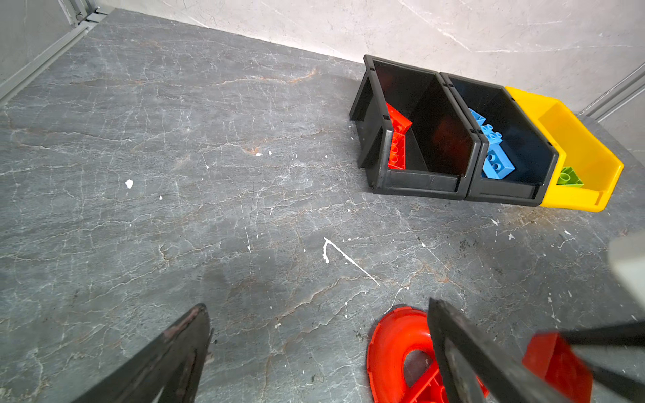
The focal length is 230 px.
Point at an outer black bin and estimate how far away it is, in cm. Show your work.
Pixel: (442, 139)
Endpoints: (351, 119), (479, 150)
Apparent span = √((479 - 351)² + (150 - 119)²) = 132 px
Real span ≈ 17.6 cm
Distance = focal length · real span / apparent span = 230 · 17.6 / 132 = 30.7 cm
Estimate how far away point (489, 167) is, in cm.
31.3
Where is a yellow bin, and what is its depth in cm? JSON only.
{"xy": [585, 154], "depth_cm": 34.6}
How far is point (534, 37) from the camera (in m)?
0.480
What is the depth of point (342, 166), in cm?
30.0
